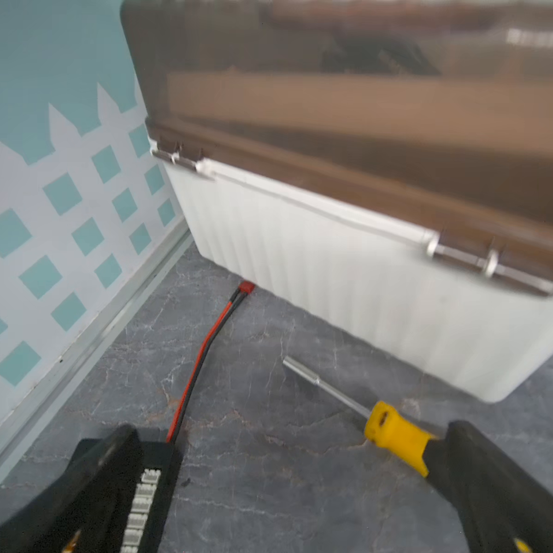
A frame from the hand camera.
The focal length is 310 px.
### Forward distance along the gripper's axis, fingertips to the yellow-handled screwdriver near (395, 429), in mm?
The along-axis distance from the fingertips to the yellow-handled screwdriver near (395, 429) works out to 72 millimetres.

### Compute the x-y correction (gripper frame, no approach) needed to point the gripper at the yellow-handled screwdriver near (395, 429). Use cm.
Aligning the claw with the yellow-handled screwdriver near (395, 429) in the gripper frame takes 6.8 centimetres to the right and 8.8 centimetres down.

